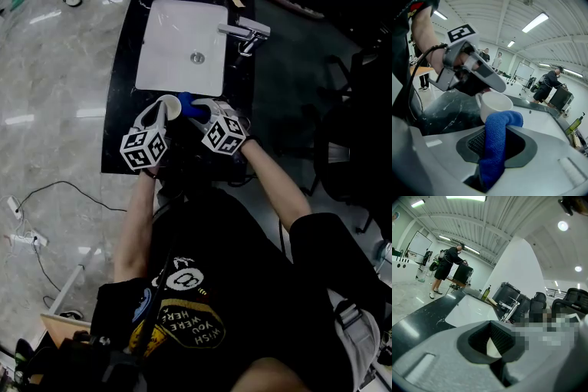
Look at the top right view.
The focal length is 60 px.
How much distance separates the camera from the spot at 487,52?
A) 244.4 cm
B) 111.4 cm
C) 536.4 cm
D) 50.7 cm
A) 244.4 cm
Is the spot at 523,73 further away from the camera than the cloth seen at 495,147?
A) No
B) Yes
B) Yes
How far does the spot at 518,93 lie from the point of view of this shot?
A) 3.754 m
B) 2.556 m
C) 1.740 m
B) 2.556 m
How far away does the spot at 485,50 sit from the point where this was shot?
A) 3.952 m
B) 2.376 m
B) 2.376 m
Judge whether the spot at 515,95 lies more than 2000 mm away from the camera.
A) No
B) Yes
B) Yes
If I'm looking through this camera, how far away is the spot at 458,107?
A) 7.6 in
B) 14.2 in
A) 7.6 in
